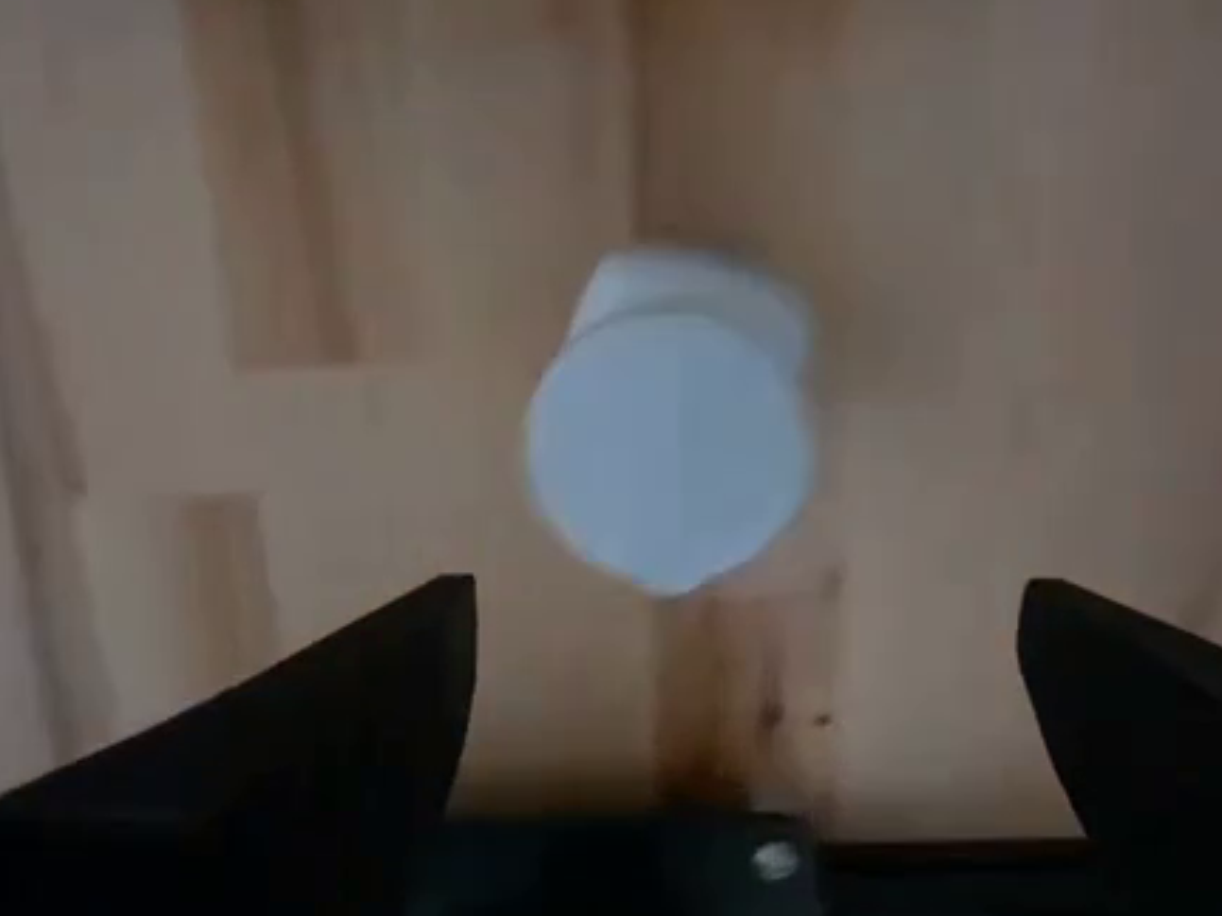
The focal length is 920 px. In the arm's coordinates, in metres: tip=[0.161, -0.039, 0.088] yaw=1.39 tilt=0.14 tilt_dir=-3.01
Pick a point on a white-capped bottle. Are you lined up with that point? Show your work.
White-capped bottle: at (673, 452)
Where the gripper would land: (762, 567)
Offset right in the picture ≈ -0.012 m
Offset up in the picture ≈ 0.016 m
Picture right, in the arm's axes = (cos(yaw), sin(yaw)) = (cos(1.39), sin(1.39)) = (0.180, 0.984)
Picture up, in the arm's axes = (-sin(yaw), cos(yaw)) = (-0.984, 0.180)
Move = offset right * picture right + offset up * picture up = -0.012 * (0.180, 0.984) + 0.016 * (-0.984, 0.180) = (-0.018, -0.009) m
Goal = tip + move = (0.161, -0.039) + (-0.018, -0.009) = (0.143, -0.048) m
Distance to move = sqrt((-0.018)^2 + (-0.009)^2) = 0.02012 m
Lined up (within 0.02 m)? 0.02012 >= 0.02, so no
